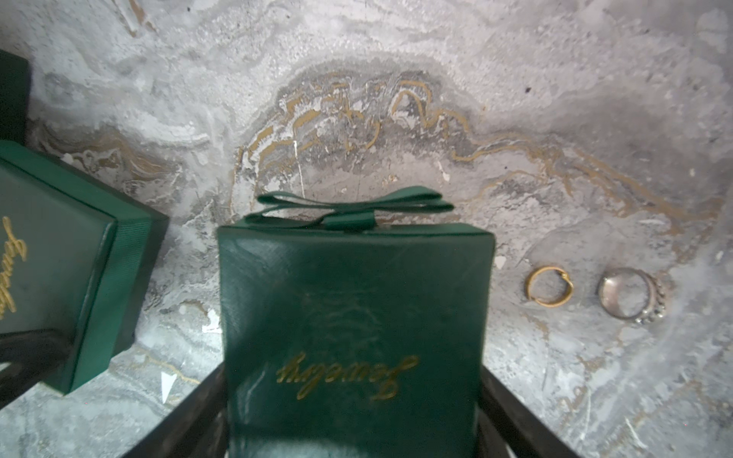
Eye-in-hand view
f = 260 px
The alignment correction needed for the green box seen at x=82, y=237 in the gripper's frame is 12 centimetres to the left and 4 centimetres up.
The approach depth from the fingertips to the green box seen at x=82, y=237 is about 3 centimetres.
